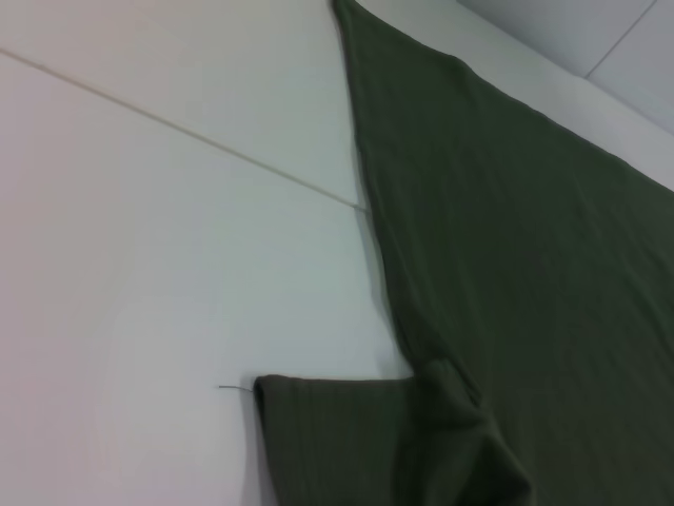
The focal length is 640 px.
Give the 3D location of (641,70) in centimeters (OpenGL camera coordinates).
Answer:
(46.4, 27.9, -96.3)

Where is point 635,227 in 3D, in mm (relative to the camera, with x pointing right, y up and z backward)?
(277, 27, -585)

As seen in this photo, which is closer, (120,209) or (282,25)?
(120,209)

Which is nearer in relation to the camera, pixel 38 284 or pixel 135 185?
pixel 38 284

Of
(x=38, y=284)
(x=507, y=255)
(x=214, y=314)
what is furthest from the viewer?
(x=507, y=255)

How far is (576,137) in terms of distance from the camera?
68.1 centimetres

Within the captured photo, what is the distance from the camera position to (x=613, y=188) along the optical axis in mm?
631

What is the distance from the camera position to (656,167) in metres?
0.819

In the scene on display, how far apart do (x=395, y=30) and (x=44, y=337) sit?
0.478 metres

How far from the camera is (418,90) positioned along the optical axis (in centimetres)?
51.8

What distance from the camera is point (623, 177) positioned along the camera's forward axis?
0.679m

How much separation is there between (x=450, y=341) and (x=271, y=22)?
27.6cm

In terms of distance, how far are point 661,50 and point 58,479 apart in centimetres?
101.6

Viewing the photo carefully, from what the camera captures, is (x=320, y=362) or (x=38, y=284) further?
(x=320, y=362)

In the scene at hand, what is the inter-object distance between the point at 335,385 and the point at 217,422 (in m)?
0.055

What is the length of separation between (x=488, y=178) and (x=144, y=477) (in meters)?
0.356

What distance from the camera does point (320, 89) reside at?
1.411 feet

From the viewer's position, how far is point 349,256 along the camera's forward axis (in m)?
0.318

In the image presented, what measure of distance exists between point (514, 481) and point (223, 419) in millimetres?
116

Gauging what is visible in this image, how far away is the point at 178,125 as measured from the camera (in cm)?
31.3

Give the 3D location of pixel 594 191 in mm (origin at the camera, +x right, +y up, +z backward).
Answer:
(243, 61, -593)

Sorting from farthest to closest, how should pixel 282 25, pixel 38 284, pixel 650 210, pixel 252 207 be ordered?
pixel 650 210
pixel 282 25
pixel 252 207
pixel 38 284

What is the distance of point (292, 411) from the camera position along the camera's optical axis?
22.8 centimetres
